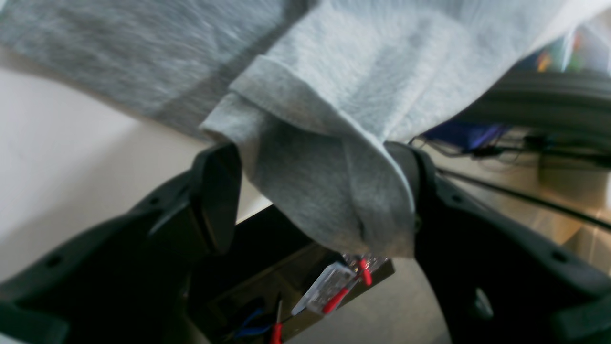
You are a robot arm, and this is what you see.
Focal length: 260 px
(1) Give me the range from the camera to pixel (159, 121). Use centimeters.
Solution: The depth is 16.3 cm.
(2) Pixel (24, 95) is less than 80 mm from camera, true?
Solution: no
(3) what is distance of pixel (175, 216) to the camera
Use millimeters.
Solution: The depth is 73 mm.
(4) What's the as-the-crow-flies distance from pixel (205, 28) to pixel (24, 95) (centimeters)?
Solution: roughly 10.6 cm
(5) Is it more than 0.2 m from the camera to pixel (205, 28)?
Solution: no
